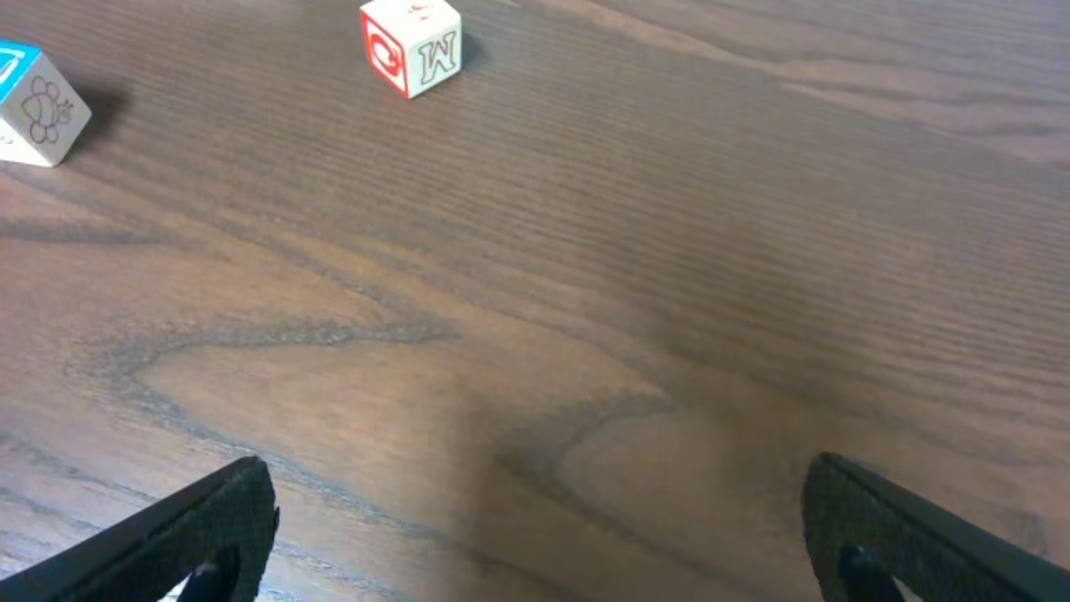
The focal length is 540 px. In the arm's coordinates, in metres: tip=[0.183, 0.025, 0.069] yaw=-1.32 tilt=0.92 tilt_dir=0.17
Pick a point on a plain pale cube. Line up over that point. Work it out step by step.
Plain pale cube: pixel (410, 27)
Going straight down, the gripper lands at: (499, 534)
Offset right in the image ≈ -0.045 m
Offset up in the image ≈ 0.185 m
Image right, in the arm's axes = (cos(yaw), sin(yaw)) = (cos(-1.32), sin(-1.32)) = (0.248, -0.969)
Image up, in the arm's axes = (-sin(yaw), cos(yaw)) = (0.969, 0.248)
Move = offset right × image right + offset up × image up = -0.045 × (0.248, -0.969) + 0.185 × (0.969, 0.248) = (0.168, 0.089) m
Goal = tip + move = (0.183, 0.025) + (0.168, 0.089) = (0.351, 0.114) m
Distance to move = √(0.168² + 0.089²) = 0.190 m
Lined up already (within 0.02 m)? 0.190 ≥ 0.02, so no
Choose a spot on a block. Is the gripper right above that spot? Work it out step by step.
Block: pixel (42, 107)
Going straight down, the gripper lands at: (499, 534)
Offset right in the image ≈ -0.172 m
Offset up in the image ≈ 0.136 m
Image right, in the arm's axes = (cos(yaw), sin(yaw)) = (cos(-1.32), sin(-1.32)) = (0.248, -0.969)
Image up, in the arm's axes = (-sin(yaw), cos(yaw)) = (0.969, 0.248)
Move = offset right × image right + offset up × image up = -0.172 × (0.248, -0.969) + 0.136 × (0.969, 0.248) = (0.089, 0.200) m
Goal = tip + move = (0.183, 0.025) + (0.089, 0.200) = (0.272, 0.225) m
Distance to move = √(0.089² + 0.200²) = 0.219 m
Lined up (within 0.02 m)? 0.219 ≥ 0.02, so no
